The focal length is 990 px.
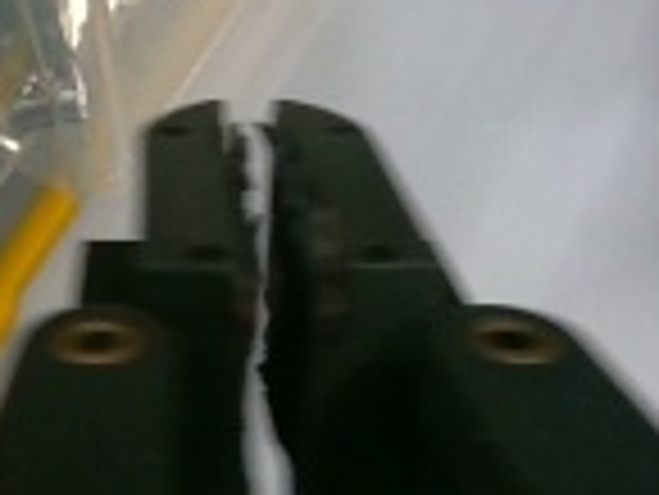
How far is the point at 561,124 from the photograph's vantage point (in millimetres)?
414

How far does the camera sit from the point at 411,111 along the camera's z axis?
41.0cm

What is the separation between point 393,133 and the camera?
0.41 meters

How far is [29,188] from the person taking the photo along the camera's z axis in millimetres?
339

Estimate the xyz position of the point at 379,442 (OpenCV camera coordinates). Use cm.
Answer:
(0.4, 1.6, 8.3)

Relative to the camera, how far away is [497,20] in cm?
43.0

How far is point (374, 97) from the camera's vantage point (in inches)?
16.14

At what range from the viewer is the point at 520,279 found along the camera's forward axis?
0.39 metres

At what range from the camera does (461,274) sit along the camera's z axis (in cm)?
38.7

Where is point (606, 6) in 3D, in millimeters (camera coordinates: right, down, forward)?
(115, -103, 438)

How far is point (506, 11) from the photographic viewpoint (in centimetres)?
43.2

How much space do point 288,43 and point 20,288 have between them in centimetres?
15.4

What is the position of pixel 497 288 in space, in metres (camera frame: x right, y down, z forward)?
(0.060, 0.014, 0.387)
